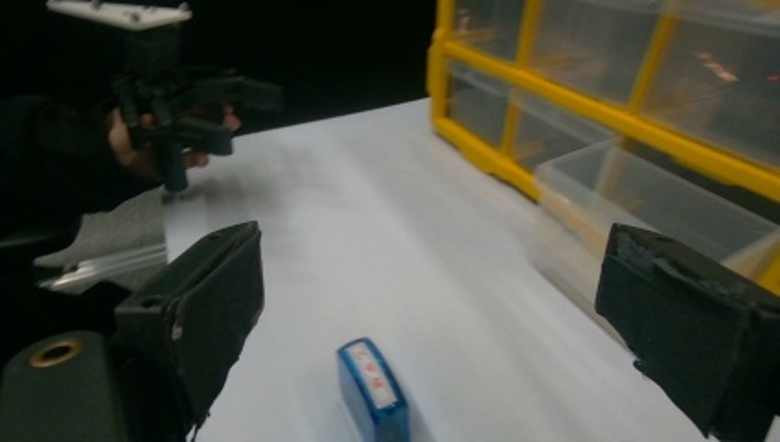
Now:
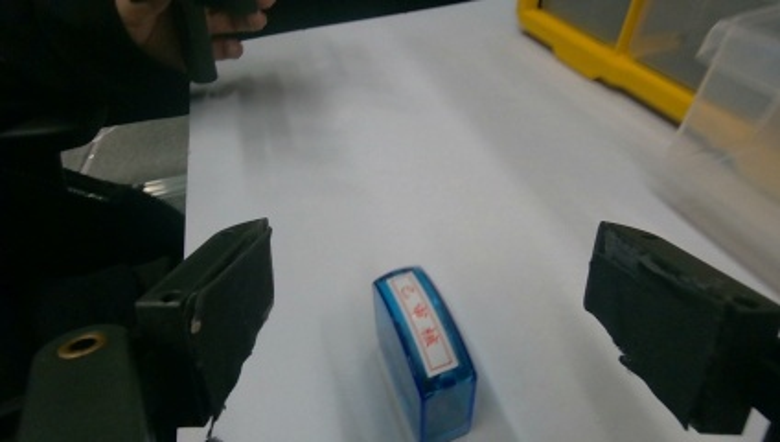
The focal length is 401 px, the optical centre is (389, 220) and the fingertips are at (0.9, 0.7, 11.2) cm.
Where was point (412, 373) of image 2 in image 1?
[367, 408]
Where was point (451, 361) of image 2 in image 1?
[391, 398]
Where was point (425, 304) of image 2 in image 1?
[373, 363]
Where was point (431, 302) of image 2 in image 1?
[376, 361]
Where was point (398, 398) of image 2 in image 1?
[359, 436]
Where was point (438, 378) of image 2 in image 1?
[384, 408]
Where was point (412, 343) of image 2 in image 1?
[366, 388]
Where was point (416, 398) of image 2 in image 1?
[372, 427]
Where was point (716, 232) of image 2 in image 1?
[572, 291]
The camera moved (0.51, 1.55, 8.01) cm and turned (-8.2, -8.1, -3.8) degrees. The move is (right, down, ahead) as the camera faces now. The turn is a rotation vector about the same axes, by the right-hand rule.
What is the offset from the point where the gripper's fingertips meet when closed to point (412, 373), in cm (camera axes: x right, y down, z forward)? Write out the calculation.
In image 1: (367, 408)
Lens distortion: small
Without the rotation = (367, 408) rotated by (8.2, 8.1, 3.8) degrees = (414, 342)
Parallax in y = 342 − 373 = -31 px
Pixels from centre = 342 − 220 = 122 px
Depth = (focal length × move down − pixels from centre × move ahead) / parallax = (401 × 1.55 − 122 × 8.01) / (-31) = (621.55 − 977.22) / (-31) = -355.67 / (-31) = 11.5 cm
Right of the camera = (x − centre x) × depth / focal length = (412 − 389) × 11.5 / 401 = 0.7 cm
Down from the camera = (y − centre y) × depth / focal length = (373 − 220) × 11.5 / 401 = 4.4 cm
Offset = (right, down, depth) − fingertips = (0.7, 4.4, 11.5) − (0.9, 0.7, 11.2) = (-0.2, 3.7, 0.3) cm
Between the fingers? no
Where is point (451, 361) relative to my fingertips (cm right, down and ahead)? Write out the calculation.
In image 1: (391, 398)
Lens distortion: small
Without the rotation = (391, 398) rotated by (8.2, 8.1, 3.8) degrees = (437, 336)
Parallax in y = 336 − 361 = -25 px
Pixels from centre = 336 − 220 = 116 px
Depth = (focal length × move down − pixels from centre × move ahead) / parallax = (401 × 1.55 − 116 × 8.01) / (-25) = (621.55 − 929.16) / (-25) = -307.61 / (-25) = 12.3 cm
Right of the camera = (x − centre x) × depth / focal length = (451 − 389) × 12.3 / 401 = 1.9 cm
Down from the camera = (y − centre y) × depth / focal length = (361 − 220) × 12.3 / 401 = 4.3 cm
Offset = (right, down, depth) − fingertips = (1.9, 4.3, 12.3) − (0.9, 0.7, 11.2) = (1.0, 3.6, 1.1) cm
Between the fingers? no
